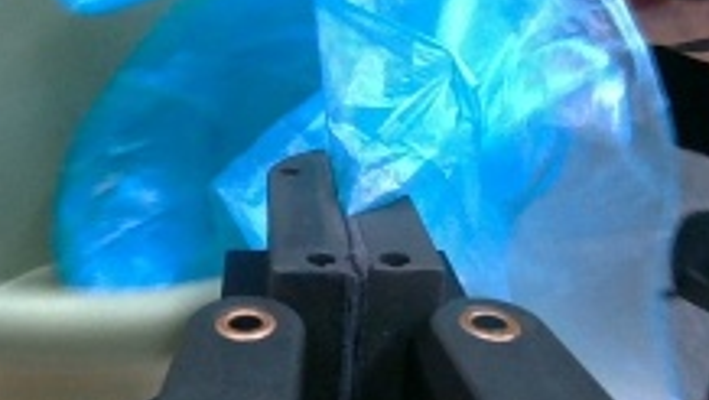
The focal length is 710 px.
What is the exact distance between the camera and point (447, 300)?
0.09 meters

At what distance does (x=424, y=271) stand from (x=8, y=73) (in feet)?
0.79

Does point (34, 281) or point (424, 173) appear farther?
point (34, 281)

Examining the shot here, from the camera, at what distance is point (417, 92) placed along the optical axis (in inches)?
4.48

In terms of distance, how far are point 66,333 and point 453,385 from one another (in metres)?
0.07

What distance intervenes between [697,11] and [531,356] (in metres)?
0.23

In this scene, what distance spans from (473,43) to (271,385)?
9.1 centimetres

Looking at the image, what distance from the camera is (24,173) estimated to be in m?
0.29

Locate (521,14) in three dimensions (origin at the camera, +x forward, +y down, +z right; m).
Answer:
(0.141, -0.036, 0.032)

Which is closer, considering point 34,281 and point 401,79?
point 401,79

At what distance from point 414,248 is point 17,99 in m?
0.24

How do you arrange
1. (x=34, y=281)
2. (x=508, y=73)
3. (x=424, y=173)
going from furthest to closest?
(x=34, y=281), (x=508, y=73), (x=424, y=173)

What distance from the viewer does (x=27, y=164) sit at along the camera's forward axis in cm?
28.8

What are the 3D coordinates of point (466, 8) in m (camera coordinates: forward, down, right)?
(0.137, -0.037, 0.021)

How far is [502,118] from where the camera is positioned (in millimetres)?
138

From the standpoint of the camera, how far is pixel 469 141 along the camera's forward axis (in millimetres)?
119

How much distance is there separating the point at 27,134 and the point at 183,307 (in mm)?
221

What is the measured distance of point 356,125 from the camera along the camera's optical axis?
4.16 inches

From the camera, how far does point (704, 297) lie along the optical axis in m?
0.45

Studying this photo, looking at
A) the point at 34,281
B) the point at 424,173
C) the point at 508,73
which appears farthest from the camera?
the point at 34,281

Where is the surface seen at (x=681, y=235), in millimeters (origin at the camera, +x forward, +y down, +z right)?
(472, 22, 202)

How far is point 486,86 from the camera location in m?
0.13
